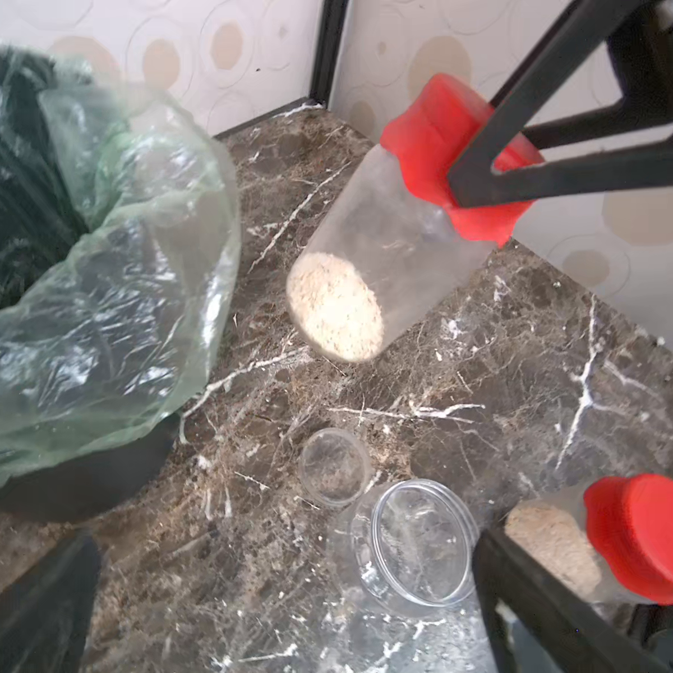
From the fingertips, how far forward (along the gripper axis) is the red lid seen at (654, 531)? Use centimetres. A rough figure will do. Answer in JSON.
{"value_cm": 9}
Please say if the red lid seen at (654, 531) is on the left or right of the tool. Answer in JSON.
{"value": "right"}
